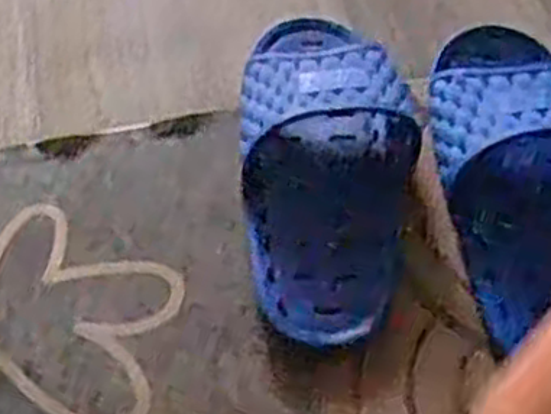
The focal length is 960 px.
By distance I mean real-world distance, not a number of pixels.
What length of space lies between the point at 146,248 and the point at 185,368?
0.287ft

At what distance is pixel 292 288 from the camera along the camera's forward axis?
0.602 metres

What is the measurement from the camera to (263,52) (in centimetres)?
69.6

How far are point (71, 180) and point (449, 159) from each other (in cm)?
25.3

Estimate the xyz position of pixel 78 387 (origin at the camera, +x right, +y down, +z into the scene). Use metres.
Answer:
(-0.119, 0.109, 0.572)

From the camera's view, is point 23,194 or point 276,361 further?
point 23,194

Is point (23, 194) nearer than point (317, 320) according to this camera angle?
No

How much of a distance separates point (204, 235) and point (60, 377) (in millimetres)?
132

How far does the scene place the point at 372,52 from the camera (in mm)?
671

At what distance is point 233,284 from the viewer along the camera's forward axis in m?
0.606

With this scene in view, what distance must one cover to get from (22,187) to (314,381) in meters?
0.242

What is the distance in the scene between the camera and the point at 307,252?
24.34 inches

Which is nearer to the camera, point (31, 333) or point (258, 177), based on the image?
point (31, 333)

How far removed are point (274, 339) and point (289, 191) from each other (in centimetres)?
10.9

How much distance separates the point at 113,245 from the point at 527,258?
10.21 inches

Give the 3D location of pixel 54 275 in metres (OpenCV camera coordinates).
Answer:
(-0.143, 0.045, 0.610)

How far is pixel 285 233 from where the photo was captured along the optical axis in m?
0.627

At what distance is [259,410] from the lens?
56.9 cm

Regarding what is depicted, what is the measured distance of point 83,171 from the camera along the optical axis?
0.661 meters

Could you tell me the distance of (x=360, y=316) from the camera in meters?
0.589

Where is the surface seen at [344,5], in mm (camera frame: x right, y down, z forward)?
(57, -169, 811)
